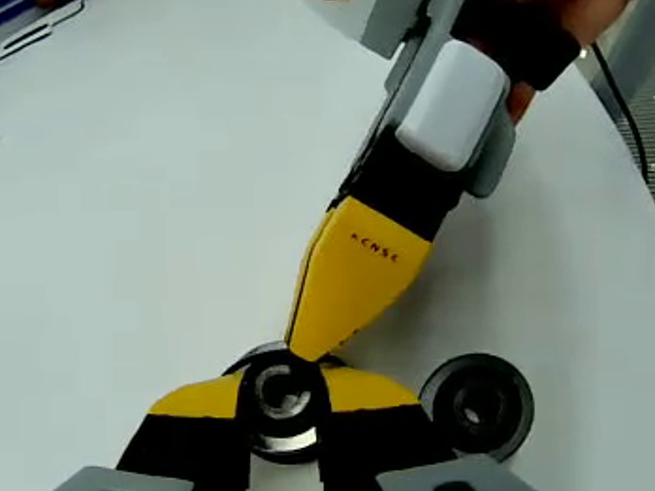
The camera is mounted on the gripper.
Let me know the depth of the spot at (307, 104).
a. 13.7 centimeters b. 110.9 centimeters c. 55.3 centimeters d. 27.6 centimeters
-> d
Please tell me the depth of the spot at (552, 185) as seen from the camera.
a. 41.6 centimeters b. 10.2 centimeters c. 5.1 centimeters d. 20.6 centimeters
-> d
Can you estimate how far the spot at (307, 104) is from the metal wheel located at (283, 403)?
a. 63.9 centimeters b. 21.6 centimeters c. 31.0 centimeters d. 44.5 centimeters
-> b
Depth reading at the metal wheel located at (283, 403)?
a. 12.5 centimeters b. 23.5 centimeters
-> a
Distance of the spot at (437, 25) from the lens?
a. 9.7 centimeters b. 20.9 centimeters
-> a
